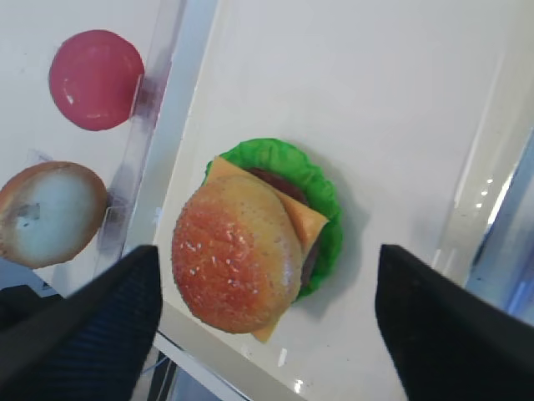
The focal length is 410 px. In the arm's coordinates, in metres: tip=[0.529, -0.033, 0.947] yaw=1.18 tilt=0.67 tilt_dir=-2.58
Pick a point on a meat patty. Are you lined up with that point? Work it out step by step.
Meat patty: at (277, 181)
Where the gripper would land, going straight down: (403, 225)
Gap right in the image ≈ -0.068 m
Gap up in the image ≈ 0.027 m
Image right, in the arm's axes = (cos(yaw), sin(yaw)) = (cos(1.18), sin(1.18)) = (0.381, 0.925)
Image up, in the arm's axes = (-sin(yaw), cos(yaw)) = (-0.925, 0.381)
Move = gap right × image right + gap up × image up = -0.068 × (0.381, 0.925) + 0.027 × (-0.925, 0.381) = (-0.051, -0.053) m
Target = tip + move = (0.529, -0.033) + (-0.051, -0.053) = (0.478, -0.086) m
Distance to move = √((-0.051)² + (-0.053)²) = 0.074 m
Lined up (within 0.02 m)? 0.074 ≥ 0.02, so no
